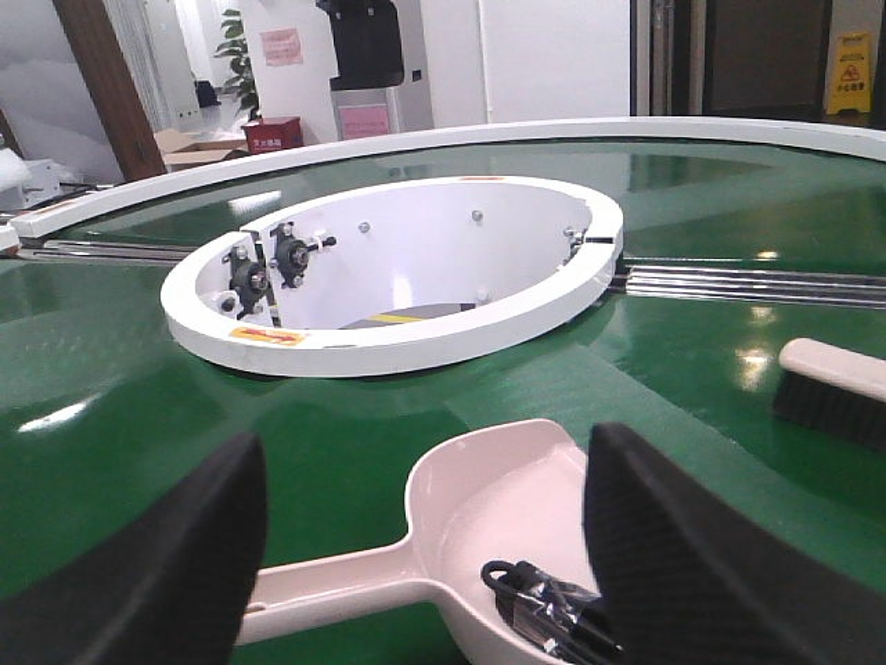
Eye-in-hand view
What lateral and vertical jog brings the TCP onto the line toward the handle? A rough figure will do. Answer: 46 mm to the left, 172 mm down.
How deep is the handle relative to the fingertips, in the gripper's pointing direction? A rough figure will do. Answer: 149 mm.
